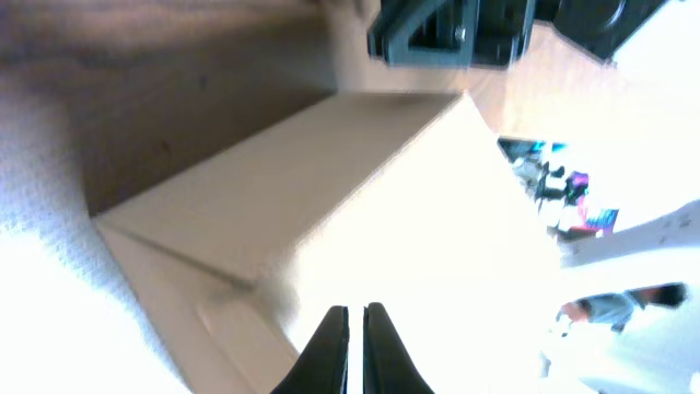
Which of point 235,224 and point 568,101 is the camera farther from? point 568,101
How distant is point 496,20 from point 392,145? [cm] 12.0
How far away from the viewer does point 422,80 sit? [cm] 42.8
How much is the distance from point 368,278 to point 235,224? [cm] 5.2
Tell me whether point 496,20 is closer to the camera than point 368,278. No
